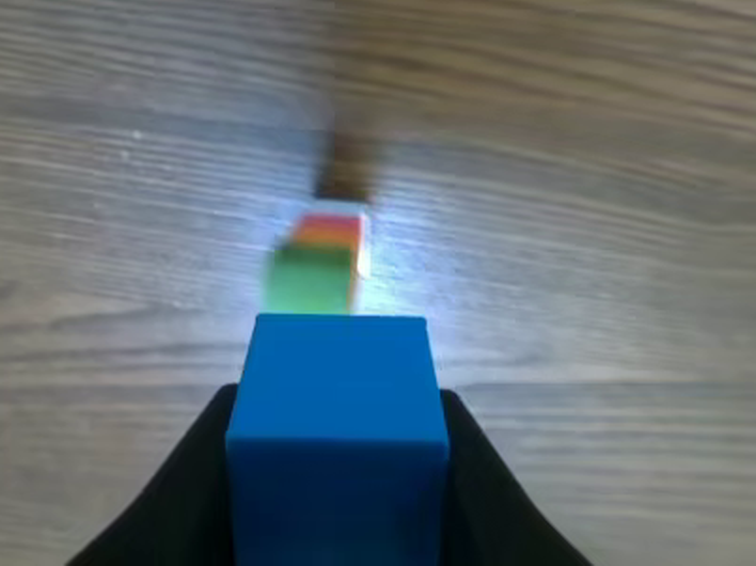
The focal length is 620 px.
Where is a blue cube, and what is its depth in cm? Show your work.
Pixel: (337, 435)
Edge pixels: (226, 440), (446, 440)
Span in the image = 446 - 226 = 220 px
Actual span ~ 2.7 cm
Depth = focal length * actual span / span in the image = 620 * 2.7 / 220 = 7.6 cm
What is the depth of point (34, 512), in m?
0.323
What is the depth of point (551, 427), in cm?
29.2
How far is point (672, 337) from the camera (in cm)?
27.9
